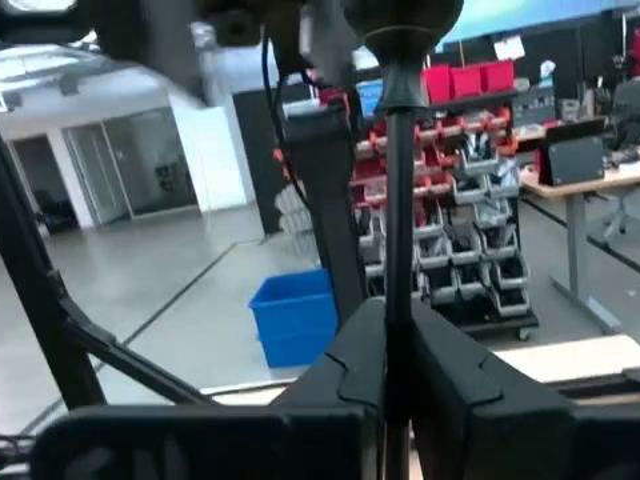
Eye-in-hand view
Comparing how far the surface at [14, 246] and the surface at [191, 355] are from the camera, the nearer is the surface at [14, 246].
Of the surface at [71, 351] and the surface at [540, 354], the more distant from the viewpoint is the surface at [540, 354].
The image puts the surface at [488, 91] at a depth of 1.97 m.
The distance between the camera and the surface at [162, 204] comes out to 5.86 m.
